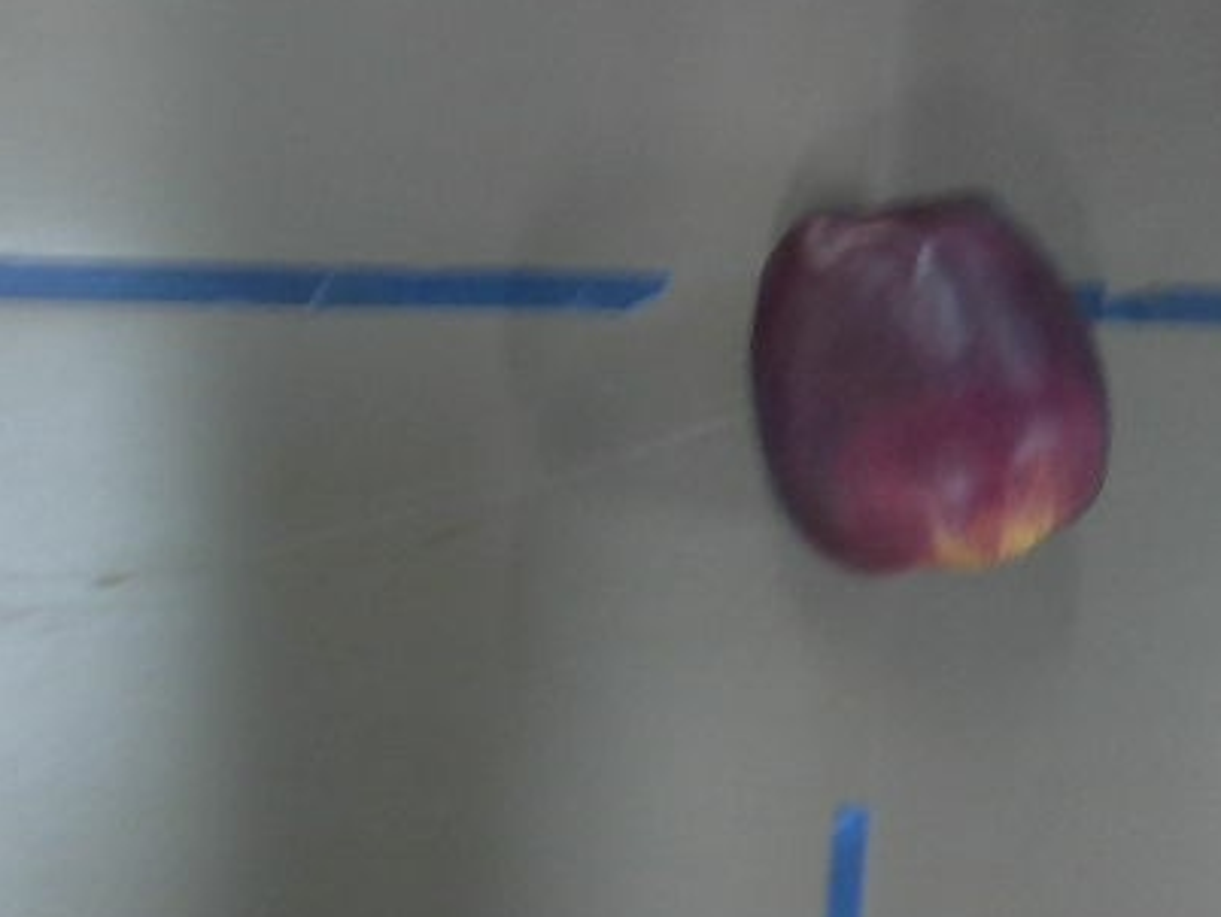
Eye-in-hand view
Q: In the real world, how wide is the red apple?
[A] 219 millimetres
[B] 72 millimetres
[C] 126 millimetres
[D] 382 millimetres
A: [B] 72 millimetres
